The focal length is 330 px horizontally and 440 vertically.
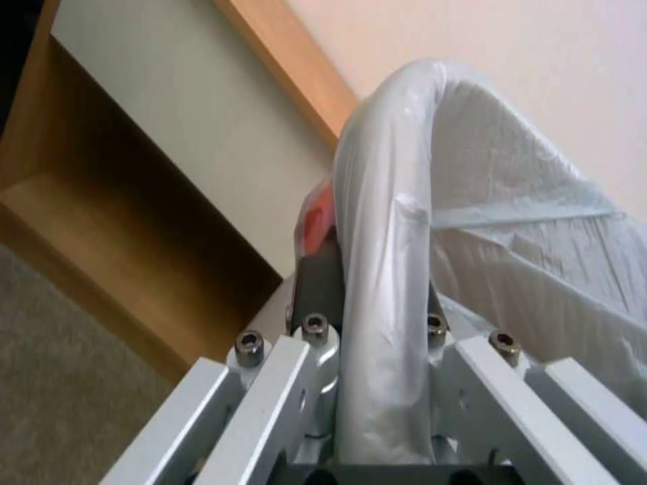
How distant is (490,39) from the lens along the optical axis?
61.8cm

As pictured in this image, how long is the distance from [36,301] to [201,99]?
1.201 feet

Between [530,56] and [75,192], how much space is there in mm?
837

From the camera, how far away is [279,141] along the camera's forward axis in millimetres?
378

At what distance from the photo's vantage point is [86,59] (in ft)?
1.211

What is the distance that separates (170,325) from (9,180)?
26.8 cm

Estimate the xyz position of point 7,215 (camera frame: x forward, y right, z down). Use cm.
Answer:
(46.4, -45.2, -2.8)

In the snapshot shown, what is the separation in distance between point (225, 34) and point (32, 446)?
45.3cm

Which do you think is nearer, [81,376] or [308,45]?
[81,376]

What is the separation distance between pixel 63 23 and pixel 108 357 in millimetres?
360

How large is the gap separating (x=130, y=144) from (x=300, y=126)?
511mm

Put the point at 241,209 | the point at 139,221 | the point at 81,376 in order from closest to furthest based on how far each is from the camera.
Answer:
1. the point at 241,209
2. the point at 81,376
3. the point at 139,221

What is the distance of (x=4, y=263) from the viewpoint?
0.480 meters

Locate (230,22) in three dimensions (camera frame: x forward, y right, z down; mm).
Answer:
(336, -96, -169)

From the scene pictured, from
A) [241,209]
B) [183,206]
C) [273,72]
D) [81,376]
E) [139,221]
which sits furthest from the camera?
[183,206]

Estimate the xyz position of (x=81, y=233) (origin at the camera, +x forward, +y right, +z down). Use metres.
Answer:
(0.518, -0.385, -0.010)

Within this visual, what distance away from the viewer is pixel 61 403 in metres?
0.454

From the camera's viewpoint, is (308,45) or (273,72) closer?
(273,72)

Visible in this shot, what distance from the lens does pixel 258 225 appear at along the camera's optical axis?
1.379 ft

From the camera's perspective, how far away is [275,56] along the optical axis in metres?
0.345

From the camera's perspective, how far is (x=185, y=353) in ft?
1.798

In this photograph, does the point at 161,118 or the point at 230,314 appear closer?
the point at 161,118

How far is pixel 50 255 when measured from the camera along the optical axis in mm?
483
